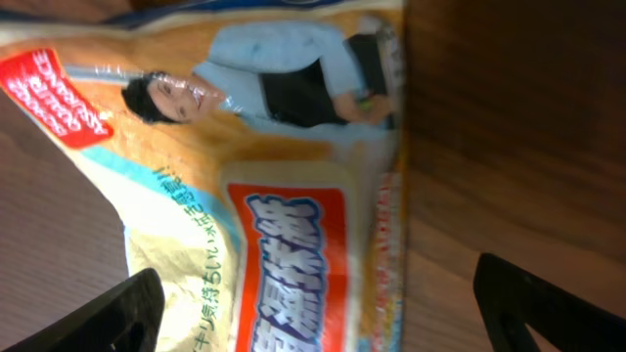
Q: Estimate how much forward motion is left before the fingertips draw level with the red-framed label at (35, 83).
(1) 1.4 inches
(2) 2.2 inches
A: (2) 2.2 inches
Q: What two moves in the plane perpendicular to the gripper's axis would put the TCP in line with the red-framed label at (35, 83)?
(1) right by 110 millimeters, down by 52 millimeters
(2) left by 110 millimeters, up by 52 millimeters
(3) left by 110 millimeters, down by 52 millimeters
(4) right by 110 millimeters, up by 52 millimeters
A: (2) left by 110 millimeters, up by 52 millimeters
